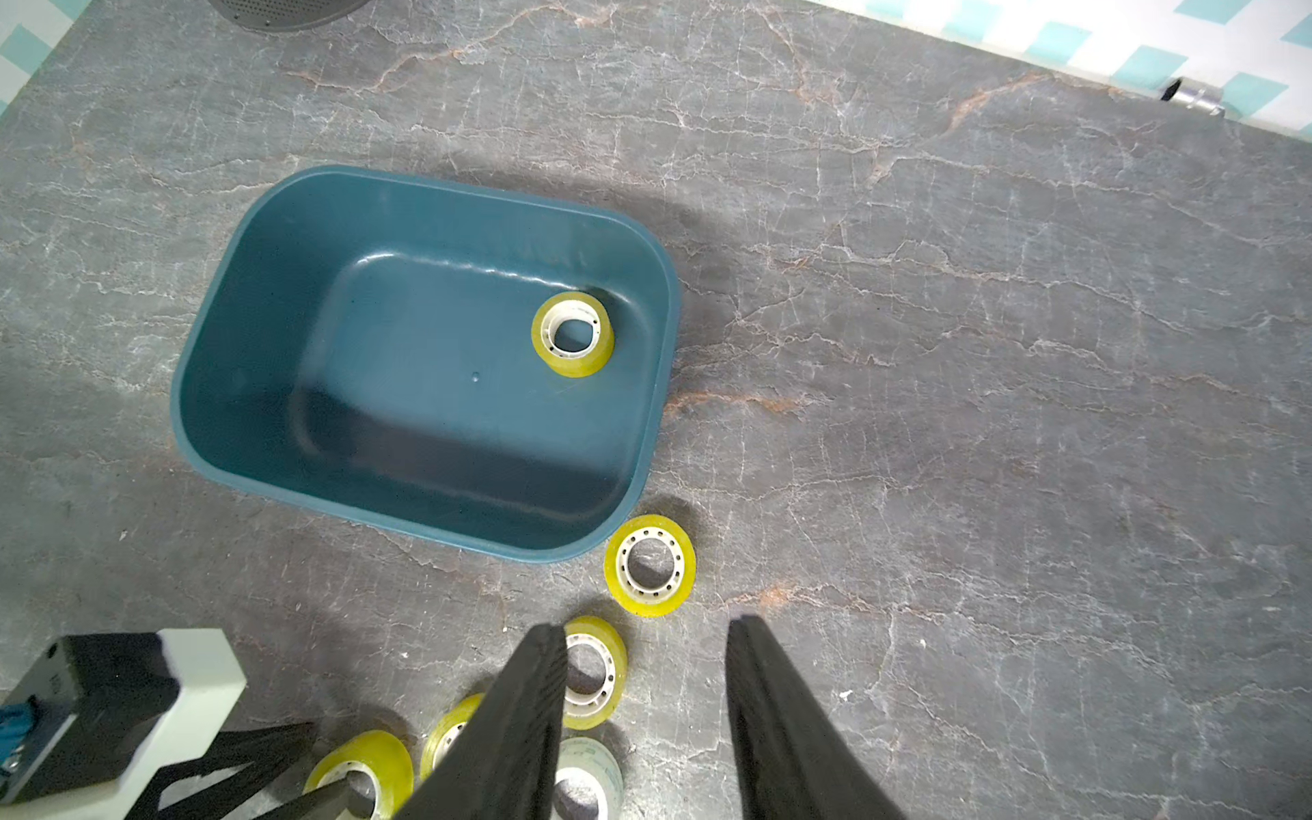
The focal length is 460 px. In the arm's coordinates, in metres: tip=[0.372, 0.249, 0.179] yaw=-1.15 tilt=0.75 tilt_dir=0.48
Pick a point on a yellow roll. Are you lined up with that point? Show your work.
Yellow roll: pixel (376, 756)
Going straight down, the gripper lands at: (664, 592)
Gap right in the image ~ -0.147 m
Gap up in the image ~ -0.076 m
Image right, in the arm's axes = (cos(yaw), sin(yaw)) = (cos(-1.15), sin(-1.15)) = (0.408, -0.913)
Image up, in the arm's axes = (-sin(yaw), cos(yaw)) = (0.913, 0.408)
Move = gap right * image right + gap up * image up = -0.147 * (0.408, -0.913) + (-0.076) * (0.913, 0.408) = (-0.129, 0.103) m
Target = tip + move = (0.372, 0.249) + (-0.129, 0.103) = (0.243, 0.352) m
Distance to move = sqrt((-0.129)**2 + 0.103**2) = 0.165 m
Lined up (within 0.02 m)? 0.165 >= 0.02, so no
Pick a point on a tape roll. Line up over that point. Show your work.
Tape roll: pixel (576, 305)
Going straight down, the gripper lands at: (664, 592)
Gap right in the image ~ -0.053 m
Gap up in the image ~ 0.151 m
Image right, in the arm's axes = (cos(yaw), sin(yaw)) = (cos(-1.15), sin(-1.15)) = (0.408, -0.913)
Image up, in the arm's axes = (-sin(yaw), cos(yaw)) = (0.913, 0.408)
Move = gap right * image right + gap up * image up = -0.053 * (0.408, -0.913) + 0.151 * (0.913, 0.408) = (0.116, 0.110) m
Target = tip + move = (0.372, 0.249) + (0.116, 0.110) = (0.488, 0.359) m
Distance to move = sqrt(0.116**2 + 0.110**2) = 0.160 m
Lined up before moving (within 0.02 m)? 0.160 >= 0.02, so no
